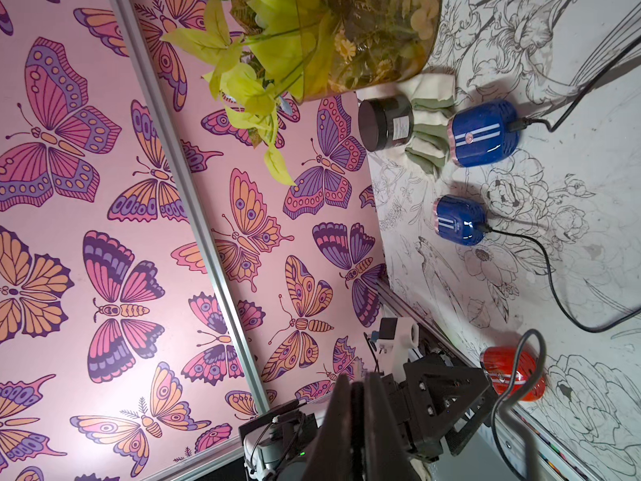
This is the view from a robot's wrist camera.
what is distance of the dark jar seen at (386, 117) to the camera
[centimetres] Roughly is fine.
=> Roughly 38 cm.
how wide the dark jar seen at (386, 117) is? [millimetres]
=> Roughly 84 mm.
